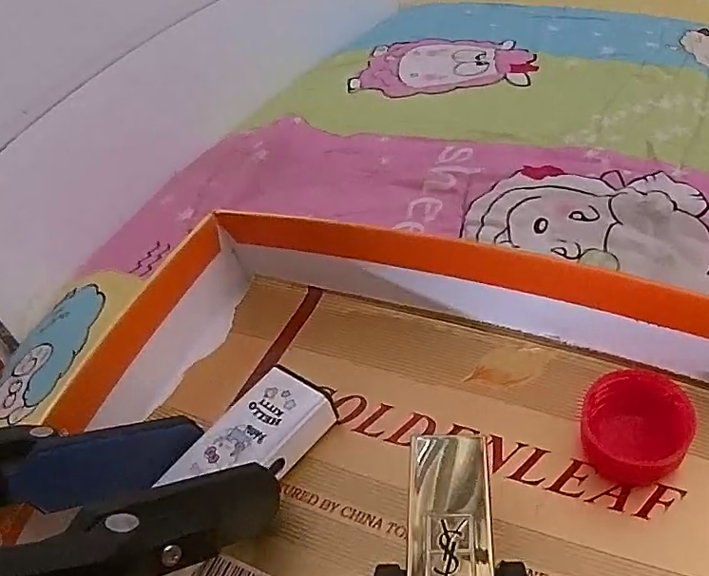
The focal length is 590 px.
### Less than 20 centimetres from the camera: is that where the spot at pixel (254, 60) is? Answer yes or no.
No

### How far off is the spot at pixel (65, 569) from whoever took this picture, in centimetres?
About 8.1 centimetres

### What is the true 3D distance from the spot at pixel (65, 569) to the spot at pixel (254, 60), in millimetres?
About 354 millimetres

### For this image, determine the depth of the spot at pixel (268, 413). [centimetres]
About 15.8 centimetres

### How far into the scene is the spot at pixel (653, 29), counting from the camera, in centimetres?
About 36.9 centimetres

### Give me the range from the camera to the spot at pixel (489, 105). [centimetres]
About 30.0 centimetres

